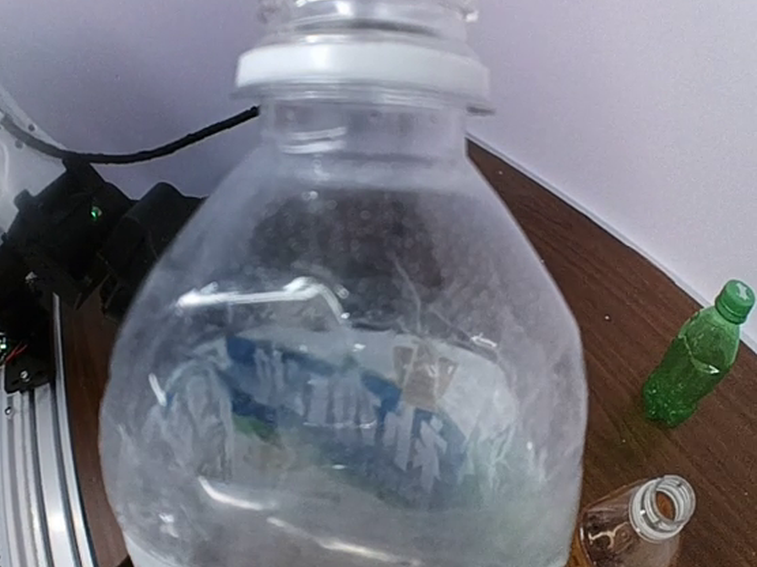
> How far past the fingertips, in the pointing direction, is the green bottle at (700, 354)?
0.169m
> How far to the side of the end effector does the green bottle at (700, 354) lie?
right 0.299m
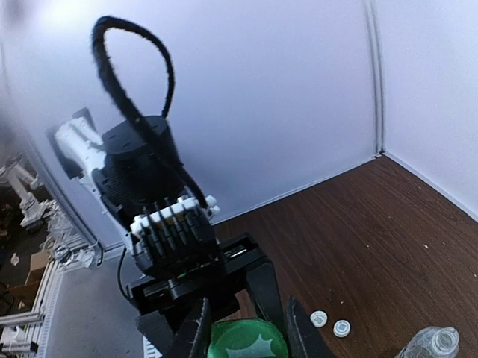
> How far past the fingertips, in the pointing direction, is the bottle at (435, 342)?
0.027m
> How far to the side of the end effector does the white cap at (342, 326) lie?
right 0.177m
